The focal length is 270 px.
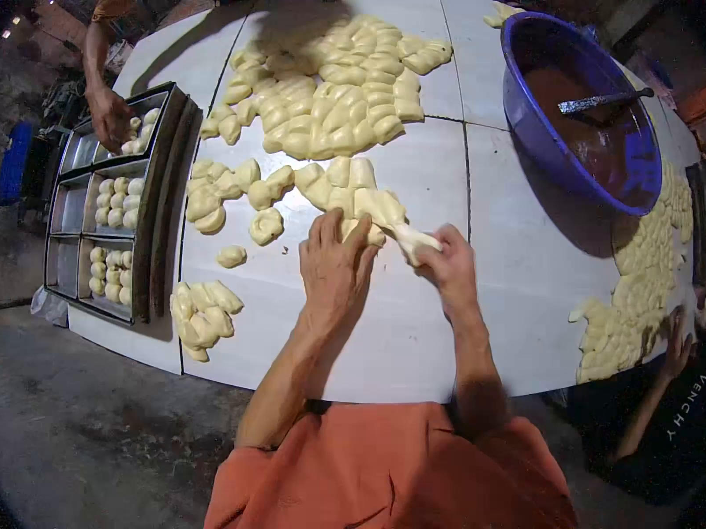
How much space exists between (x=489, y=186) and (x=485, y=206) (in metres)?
0.037

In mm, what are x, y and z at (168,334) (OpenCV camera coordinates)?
(-350, 133, 415)

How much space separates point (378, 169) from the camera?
417mm

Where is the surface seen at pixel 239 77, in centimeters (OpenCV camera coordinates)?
(-22.7, -37.8, 41.5)

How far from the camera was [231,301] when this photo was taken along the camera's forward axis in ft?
1.333

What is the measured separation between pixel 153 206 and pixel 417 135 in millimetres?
474

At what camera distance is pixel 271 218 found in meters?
0.409

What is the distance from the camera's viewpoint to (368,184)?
1.327 feet

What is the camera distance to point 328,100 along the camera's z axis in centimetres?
39.9

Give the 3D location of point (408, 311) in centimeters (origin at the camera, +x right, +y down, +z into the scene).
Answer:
(8.4, 7.1, 40.1)

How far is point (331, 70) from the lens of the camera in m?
0.400

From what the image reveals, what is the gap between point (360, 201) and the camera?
402mm

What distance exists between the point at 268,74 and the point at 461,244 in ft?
1.538

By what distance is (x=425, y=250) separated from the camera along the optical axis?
1.135 ft

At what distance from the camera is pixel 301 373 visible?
33.7 centimetres
